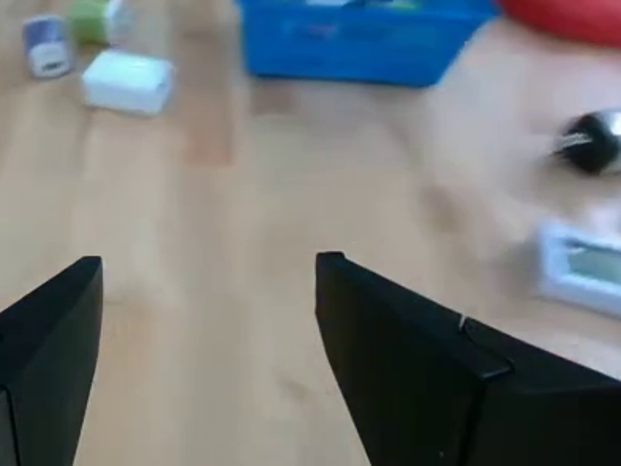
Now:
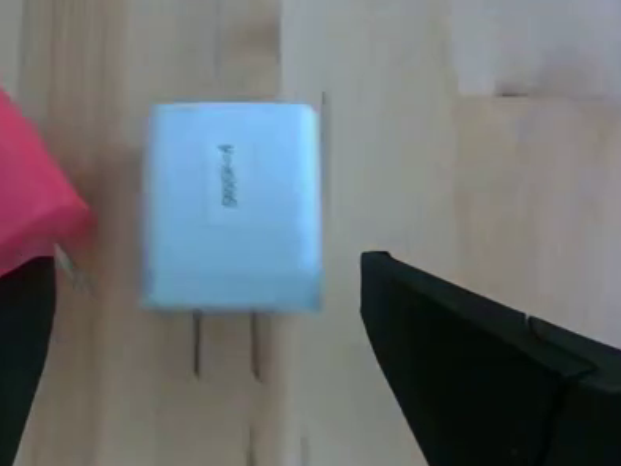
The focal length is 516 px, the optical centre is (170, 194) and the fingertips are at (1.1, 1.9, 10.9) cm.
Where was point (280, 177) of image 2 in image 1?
out of view
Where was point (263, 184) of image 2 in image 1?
out of view
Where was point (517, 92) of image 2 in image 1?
[113, 302]
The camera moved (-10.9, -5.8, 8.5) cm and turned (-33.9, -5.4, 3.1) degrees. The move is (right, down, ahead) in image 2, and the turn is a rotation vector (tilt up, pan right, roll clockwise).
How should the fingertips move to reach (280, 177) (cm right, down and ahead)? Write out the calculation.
Match in image 1: out of view, so can't triangulate
Depth: about 11.1 cm
Right of the camera = (x - centre x) * depth / focal length = (280 - 170) * 11.1 / 516 = 2.4 cm
Down from the camera = (y - centre y) * depth / focal length = (177 - 194) * 11.1 / 516 = -0.4 cm
Offset = (right, down, depth) - fingertips = (2.4, -0.4, 11.1) - (1.1, 1.9, 10.9) = (1.3, -2.3, 0.2) cm
Would closing now pinch that exact spot? no
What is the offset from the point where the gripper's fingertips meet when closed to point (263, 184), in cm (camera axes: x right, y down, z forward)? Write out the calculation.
Match in image 1: out of view, so can't triangulate
Depth: about 11.0 cm
Right of the camera = (x - centre x) * depth / focal length = (263 - 170) * 11.0 / 516 = 2.0 cm
Down from the camera = (y - centre y) * depth / focal length = (184 - 194) * 11.0 / 516 = -0.2 cm
Offset = (right, down, depth) - fingertips = (2.0, -0.2, 11.0) - (1.1, 1.9, 10.9) = (0.9, -2.1, 0.1) cm
Would closing now pinch that exact spot? no
